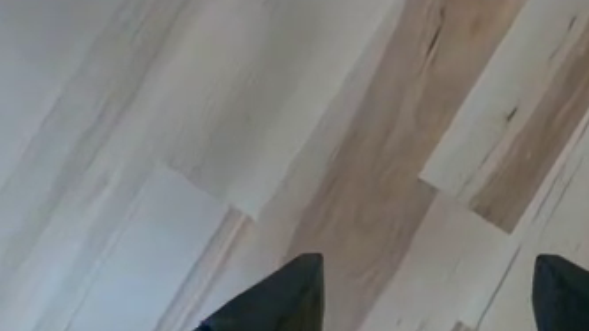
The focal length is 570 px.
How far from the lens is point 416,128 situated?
0.22m

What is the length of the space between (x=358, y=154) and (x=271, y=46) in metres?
0.05

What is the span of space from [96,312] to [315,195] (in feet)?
0.31

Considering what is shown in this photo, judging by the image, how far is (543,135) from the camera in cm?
21.3

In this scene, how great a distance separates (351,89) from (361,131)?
17 millimetres

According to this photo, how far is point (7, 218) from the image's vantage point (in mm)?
233

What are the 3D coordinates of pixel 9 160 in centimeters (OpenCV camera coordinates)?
(-10.5, -0.2, 23.3)

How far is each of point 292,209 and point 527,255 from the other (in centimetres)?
9.4

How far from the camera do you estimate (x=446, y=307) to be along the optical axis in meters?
0.22

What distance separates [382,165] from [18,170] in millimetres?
137

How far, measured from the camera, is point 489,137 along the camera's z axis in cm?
21.5

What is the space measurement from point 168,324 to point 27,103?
0.10 m

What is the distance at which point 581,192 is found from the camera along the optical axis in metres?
0.21

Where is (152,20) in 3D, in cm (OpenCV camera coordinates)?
(-5.2, -5.4, 22.8)

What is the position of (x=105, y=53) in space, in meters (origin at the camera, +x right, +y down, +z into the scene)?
(-0.069, -0.042, 0.230)

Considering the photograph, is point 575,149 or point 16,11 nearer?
point 575,149

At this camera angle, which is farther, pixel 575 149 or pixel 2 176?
pixel 2 176

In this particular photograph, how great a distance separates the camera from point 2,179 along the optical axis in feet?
0.77

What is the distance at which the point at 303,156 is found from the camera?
0.730 feet

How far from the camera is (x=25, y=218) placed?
0.763 ft
